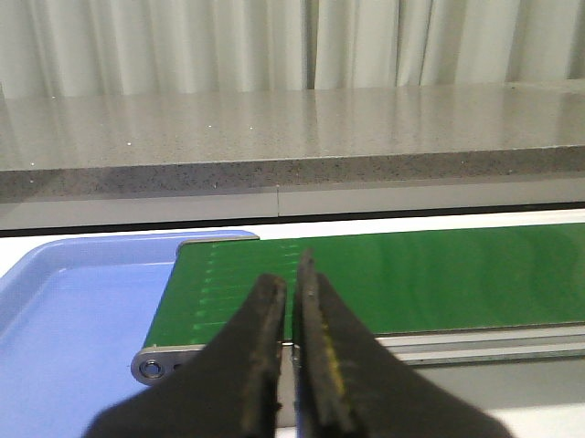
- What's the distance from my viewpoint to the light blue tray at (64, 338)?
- 16.4 inches.
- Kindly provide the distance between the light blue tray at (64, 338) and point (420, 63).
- 40.2 inches.
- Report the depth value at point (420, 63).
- 45.1 inches.
